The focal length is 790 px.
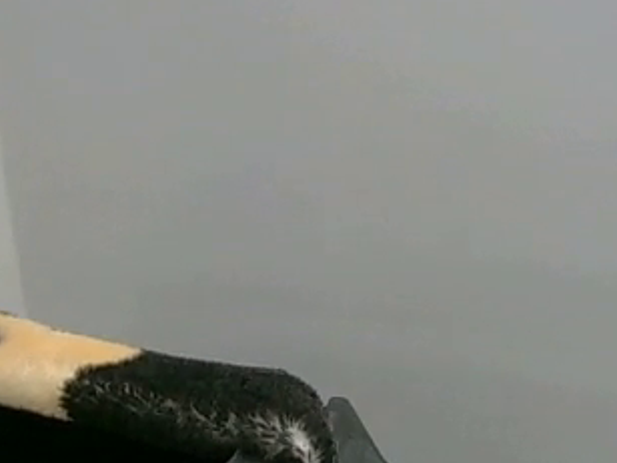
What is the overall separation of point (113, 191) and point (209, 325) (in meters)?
0.188

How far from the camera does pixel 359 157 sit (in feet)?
2.306

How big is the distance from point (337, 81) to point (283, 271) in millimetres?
190

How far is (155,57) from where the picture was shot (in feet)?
2.656

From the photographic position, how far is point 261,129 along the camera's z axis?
0.755 meters

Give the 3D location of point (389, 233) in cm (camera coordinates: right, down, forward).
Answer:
(7.2, 0.3, 70.0)

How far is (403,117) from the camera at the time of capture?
2.204 ft

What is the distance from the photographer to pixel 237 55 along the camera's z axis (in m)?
0.753

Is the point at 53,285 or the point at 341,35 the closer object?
the point at 341,35

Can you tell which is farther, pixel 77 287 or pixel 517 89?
pixel 77 287

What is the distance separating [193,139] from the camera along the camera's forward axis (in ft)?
2.639

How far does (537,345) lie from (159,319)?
424mm

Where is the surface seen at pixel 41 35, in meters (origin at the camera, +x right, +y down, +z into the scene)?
(-0.298, -0.217, 0.896)

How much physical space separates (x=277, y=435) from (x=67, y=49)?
839 mm

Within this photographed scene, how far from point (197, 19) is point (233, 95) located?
0.081 meters

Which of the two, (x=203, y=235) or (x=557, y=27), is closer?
(x=557, y=27)

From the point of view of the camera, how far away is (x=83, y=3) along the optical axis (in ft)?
2.789

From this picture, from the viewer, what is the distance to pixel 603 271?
603mm

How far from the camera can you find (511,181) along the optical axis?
0.630 m

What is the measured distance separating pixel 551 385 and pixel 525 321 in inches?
2.24

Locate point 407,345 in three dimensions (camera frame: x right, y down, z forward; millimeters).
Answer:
(89, 103, 706)
